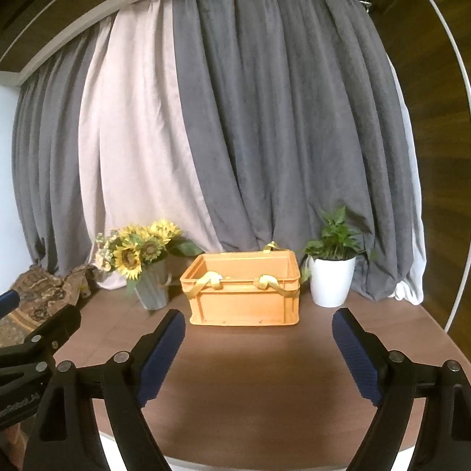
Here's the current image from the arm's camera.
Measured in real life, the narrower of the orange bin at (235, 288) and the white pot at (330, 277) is the white pot.
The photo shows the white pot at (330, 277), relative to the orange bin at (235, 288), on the right.
